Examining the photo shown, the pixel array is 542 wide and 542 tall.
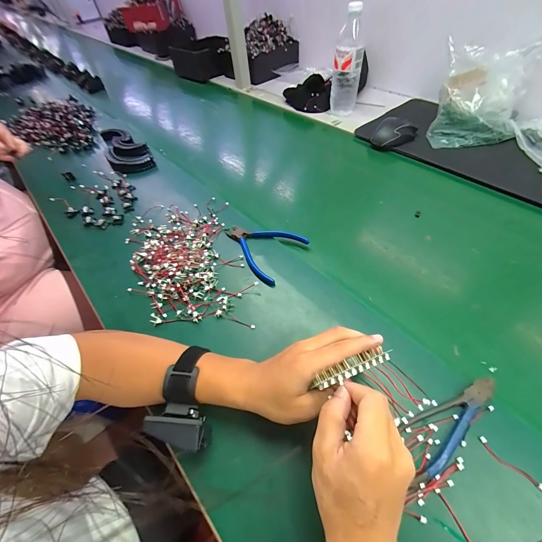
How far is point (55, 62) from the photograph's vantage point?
1208 millimetres

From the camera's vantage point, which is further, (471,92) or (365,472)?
(471,92)

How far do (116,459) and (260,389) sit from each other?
0.32m

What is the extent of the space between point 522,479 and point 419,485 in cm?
9.6

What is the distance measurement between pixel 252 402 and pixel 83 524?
0.29m

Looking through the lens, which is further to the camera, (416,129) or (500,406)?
(416,129)

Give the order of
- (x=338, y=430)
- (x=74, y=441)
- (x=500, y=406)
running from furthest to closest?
(x=74, y=441), (x=500, y=406), (x=338, y=430)

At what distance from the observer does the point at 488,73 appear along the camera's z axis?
2.100 feet

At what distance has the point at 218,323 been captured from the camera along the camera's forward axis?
15.28 inches

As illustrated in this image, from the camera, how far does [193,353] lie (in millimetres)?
310

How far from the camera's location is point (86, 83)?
1.12 m

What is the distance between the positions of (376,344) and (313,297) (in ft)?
0.48

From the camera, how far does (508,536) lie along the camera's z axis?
234mm

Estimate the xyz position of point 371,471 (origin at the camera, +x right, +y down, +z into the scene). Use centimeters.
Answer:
(6.8, 13.5, 18.1)

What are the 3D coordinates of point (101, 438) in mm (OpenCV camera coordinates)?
(-260, 258, 413)

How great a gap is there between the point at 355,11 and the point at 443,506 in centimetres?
92.5

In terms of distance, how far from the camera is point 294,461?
0.28 metres

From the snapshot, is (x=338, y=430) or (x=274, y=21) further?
(x=274, y=21)

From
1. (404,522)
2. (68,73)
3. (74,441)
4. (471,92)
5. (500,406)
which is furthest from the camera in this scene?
(68,73)

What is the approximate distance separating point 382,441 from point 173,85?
1.37 meters

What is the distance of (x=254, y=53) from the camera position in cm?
93.1

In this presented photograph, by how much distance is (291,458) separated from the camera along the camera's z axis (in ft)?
0.94

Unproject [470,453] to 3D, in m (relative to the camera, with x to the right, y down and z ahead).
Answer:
(0.200, 0.183, 0.269)
